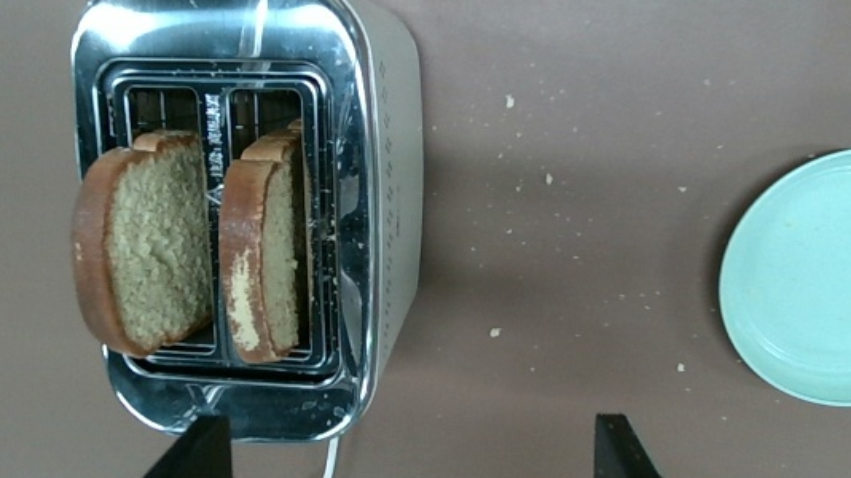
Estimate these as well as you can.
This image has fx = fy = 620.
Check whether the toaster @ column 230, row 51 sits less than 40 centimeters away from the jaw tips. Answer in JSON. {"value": true}
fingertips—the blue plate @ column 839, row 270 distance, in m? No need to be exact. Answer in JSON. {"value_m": 0.42}
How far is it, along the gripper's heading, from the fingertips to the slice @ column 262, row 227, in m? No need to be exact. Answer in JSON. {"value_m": 0.10}
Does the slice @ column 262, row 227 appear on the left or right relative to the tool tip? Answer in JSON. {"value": "left"}
